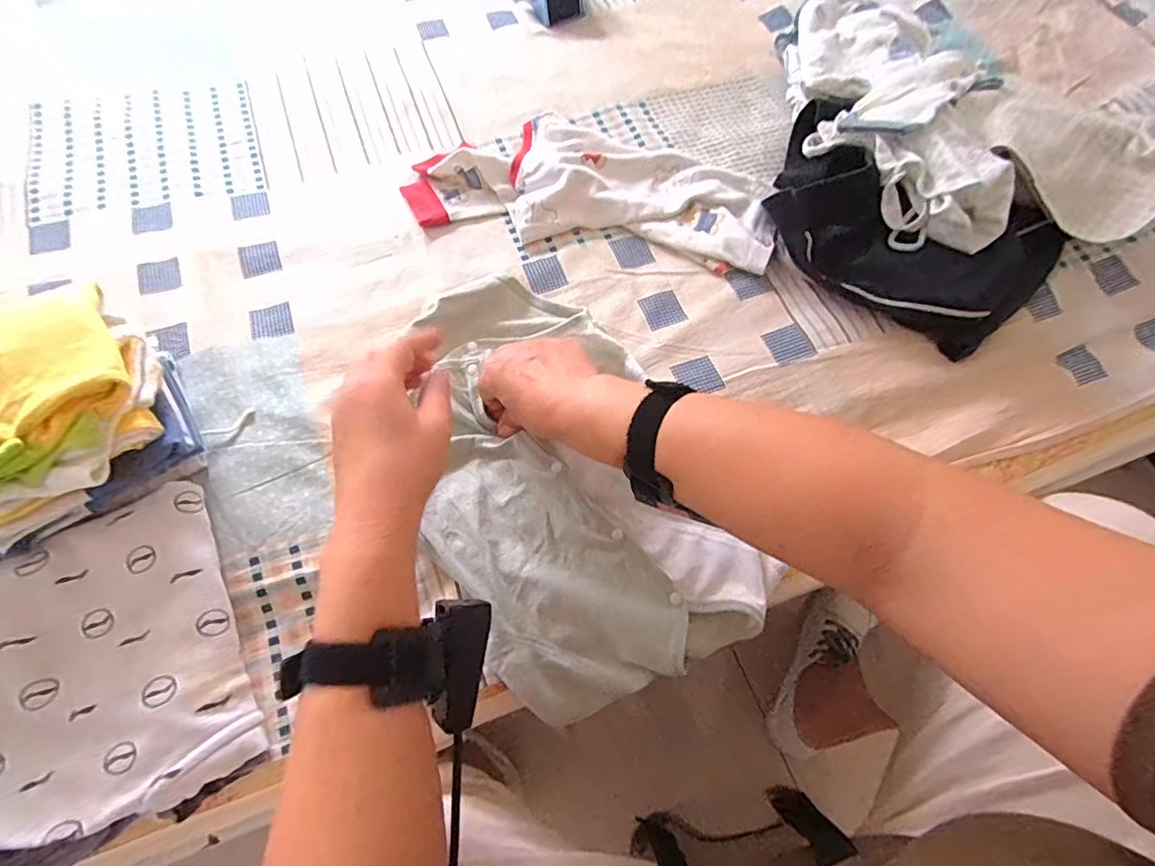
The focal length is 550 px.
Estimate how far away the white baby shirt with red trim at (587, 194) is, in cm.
56.0
